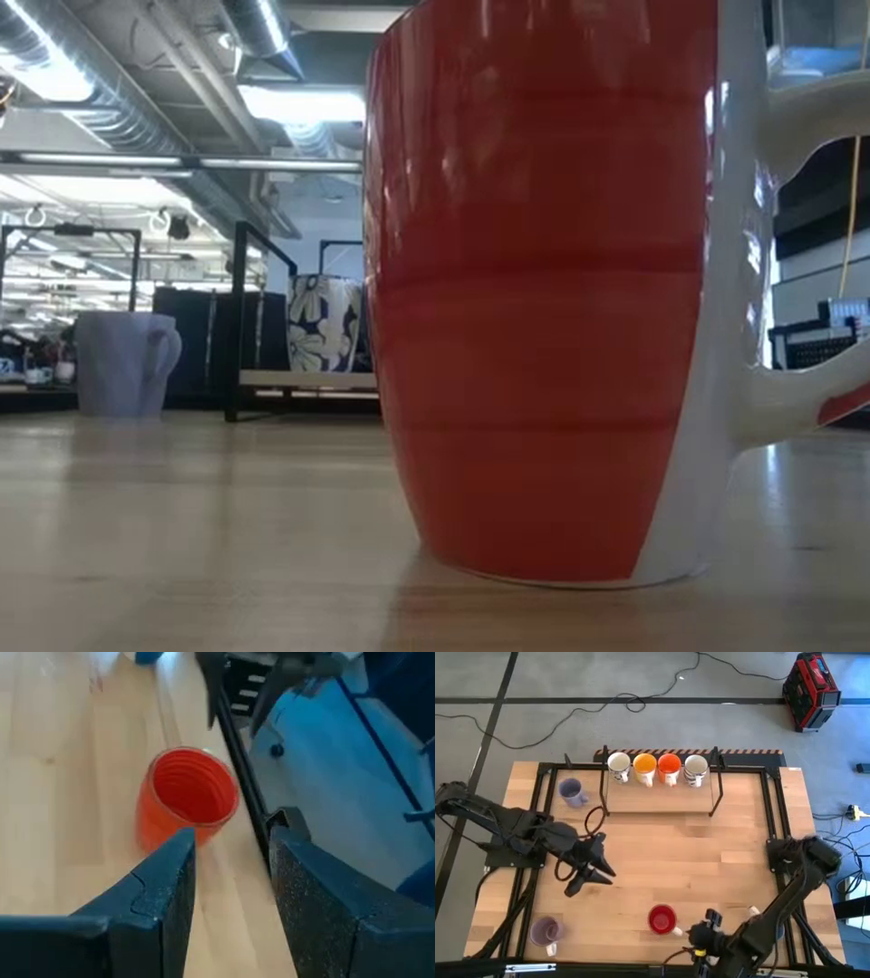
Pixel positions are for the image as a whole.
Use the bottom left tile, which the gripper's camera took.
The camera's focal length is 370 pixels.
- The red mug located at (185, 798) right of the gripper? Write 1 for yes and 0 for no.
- 0
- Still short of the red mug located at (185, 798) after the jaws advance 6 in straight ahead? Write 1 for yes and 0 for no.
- 1
